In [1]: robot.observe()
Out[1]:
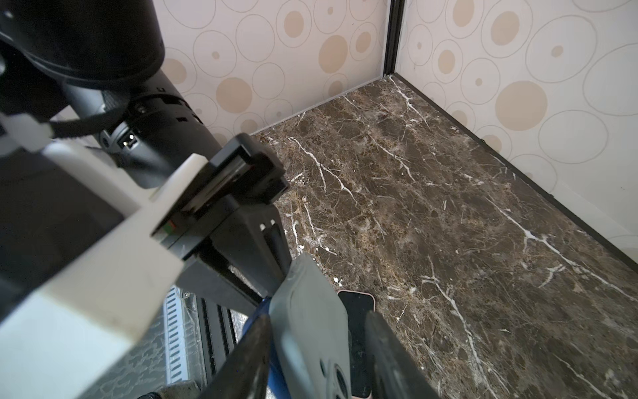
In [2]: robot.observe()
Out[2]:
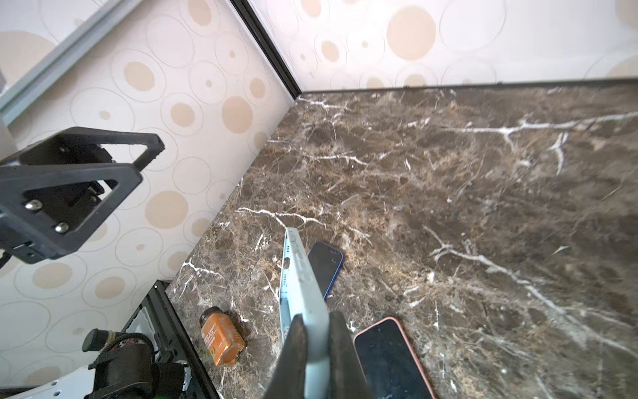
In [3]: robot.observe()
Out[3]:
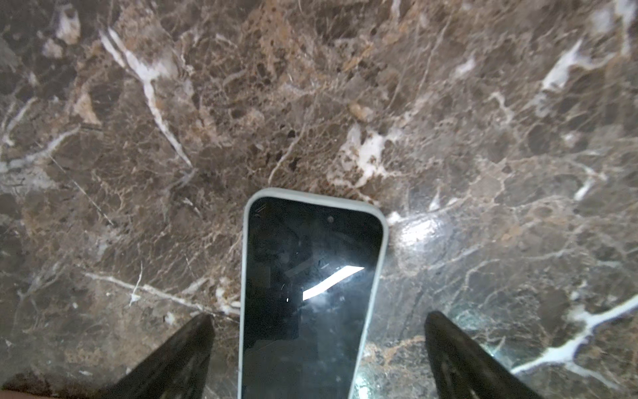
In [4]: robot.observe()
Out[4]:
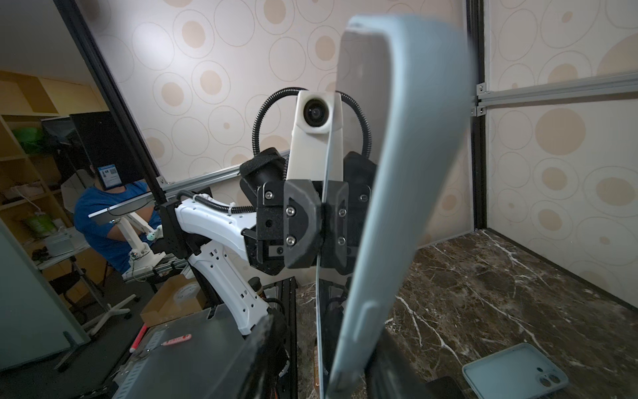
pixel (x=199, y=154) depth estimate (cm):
68
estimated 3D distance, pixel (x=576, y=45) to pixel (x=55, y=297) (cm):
316
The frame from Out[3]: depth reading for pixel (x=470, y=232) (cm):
12
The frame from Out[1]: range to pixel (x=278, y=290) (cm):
12
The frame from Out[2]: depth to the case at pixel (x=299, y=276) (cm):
11
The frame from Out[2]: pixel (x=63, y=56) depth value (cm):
43
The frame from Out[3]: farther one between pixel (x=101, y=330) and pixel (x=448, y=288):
pixel (x=101, y=330)
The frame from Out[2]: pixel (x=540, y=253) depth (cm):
28
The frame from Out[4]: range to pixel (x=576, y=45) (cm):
46
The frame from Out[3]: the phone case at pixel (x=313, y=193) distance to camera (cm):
11
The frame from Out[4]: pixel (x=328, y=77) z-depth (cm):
67
